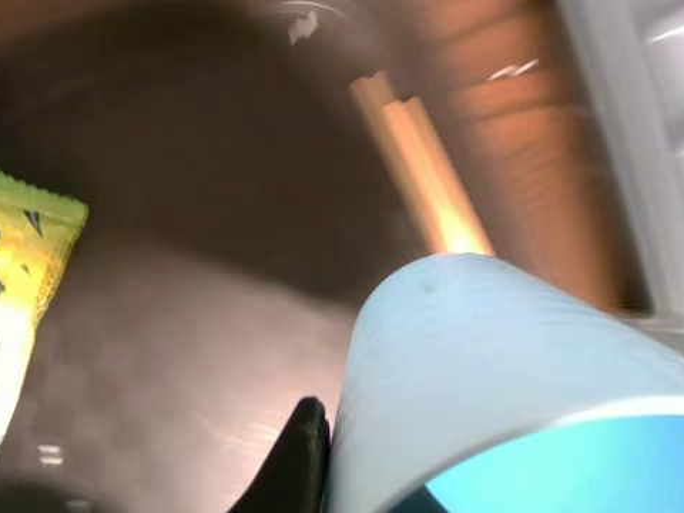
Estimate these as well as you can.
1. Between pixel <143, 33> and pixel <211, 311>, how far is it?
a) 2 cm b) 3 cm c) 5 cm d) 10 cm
d)
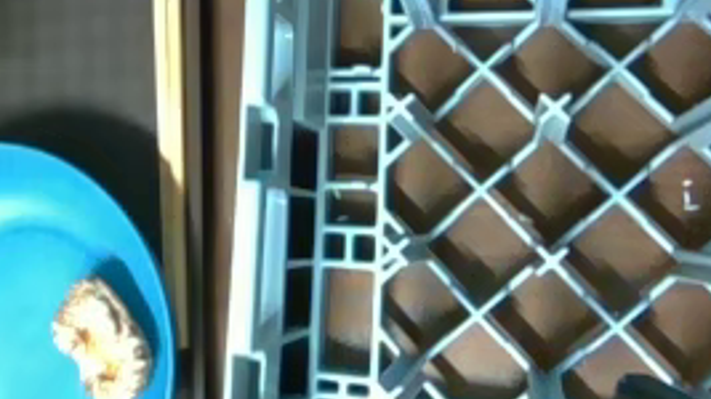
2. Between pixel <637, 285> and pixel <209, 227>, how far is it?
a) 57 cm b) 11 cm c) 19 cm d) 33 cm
c)
